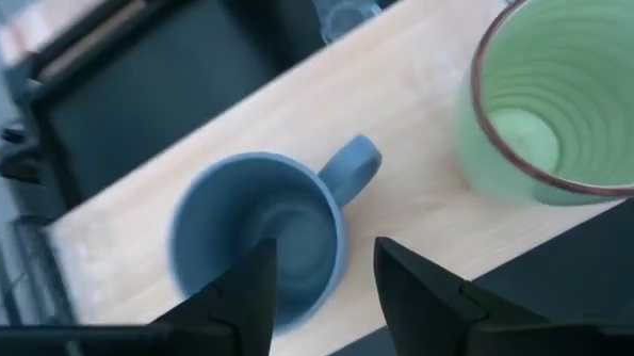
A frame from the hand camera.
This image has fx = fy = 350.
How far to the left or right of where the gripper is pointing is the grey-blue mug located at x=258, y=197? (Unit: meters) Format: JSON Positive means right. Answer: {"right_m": -0.036}
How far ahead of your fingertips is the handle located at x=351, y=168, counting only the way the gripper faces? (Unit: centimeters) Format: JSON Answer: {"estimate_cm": 6.1}
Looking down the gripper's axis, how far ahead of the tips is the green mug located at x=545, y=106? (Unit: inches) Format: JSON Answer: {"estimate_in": 4.3}
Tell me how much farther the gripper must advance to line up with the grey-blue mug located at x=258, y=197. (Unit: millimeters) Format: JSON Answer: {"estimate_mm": 119}
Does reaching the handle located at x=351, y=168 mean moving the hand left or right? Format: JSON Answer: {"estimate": "right"}
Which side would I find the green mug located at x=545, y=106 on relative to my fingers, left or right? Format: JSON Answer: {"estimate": "right"}
